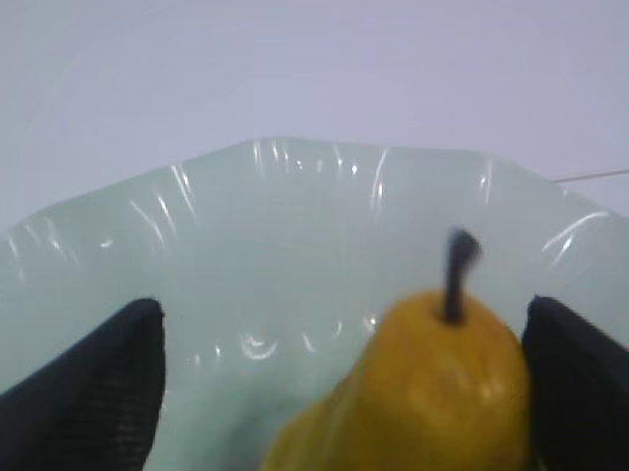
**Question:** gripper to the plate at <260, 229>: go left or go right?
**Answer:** left

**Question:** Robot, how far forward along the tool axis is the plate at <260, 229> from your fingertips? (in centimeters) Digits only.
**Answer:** 7.0

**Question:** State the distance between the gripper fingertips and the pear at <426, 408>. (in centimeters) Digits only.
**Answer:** 3.7

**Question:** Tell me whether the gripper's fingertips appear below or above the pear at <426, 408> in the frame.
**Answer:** above

